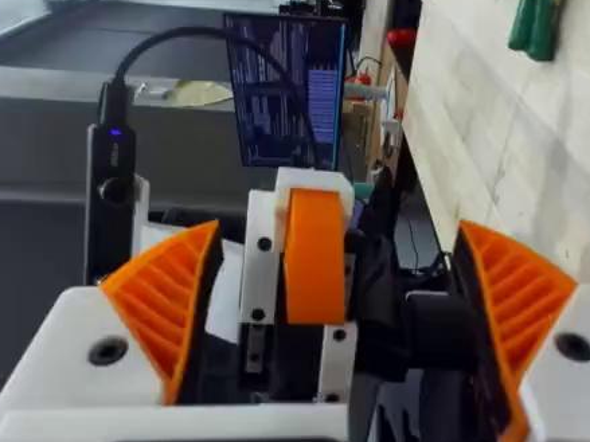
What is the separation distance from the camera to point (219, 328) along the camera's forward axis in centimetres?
28.3

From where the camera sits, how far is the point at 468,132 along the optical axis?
458 mm

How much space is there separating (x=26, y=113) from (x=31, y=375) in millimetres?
2560

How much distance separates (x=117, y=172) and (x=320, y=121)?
0.92 meters

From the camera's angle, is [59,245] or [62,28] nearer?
[59,245]

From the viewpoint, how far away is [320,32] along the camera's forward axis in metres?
1.05

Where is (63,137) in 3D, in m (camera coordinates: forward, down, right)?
(2.322, -0.383, -1.054)

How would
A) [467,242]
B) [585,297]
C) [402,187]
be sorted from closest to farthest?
[585,297] < [467,242] < [402,187]

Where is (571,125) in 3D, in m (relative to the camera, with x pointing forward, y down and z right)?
(0.270, -0.055, 0.158)

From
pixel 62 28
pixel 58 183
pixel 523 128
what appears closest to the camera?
pixel 523 128

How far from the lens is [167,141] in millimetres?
2097

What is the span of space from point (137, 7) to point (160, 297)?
165.16 inches

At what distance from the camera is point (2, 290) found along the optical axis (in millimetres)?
2122

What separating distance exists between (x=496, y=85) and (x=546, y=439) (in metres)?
0.35

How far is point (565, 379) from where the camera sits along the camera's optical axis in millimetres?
103

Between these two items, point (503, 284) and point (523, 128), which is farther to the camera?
point (523, 128)

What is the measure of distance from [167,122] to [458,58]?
5.648ft

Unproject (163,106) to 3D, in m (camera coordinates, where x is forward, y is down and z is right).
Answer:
(2.042, -0.467, -0.534)

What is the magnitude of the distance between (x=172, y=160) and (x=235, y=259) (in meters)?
1.93

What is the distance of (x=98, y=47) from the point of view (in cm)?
327.1

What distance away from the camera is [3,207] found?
2.45 m

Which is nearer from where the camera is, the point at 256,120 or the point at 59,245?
the point at 256,120

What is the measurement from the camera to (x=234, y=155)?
206.3cm
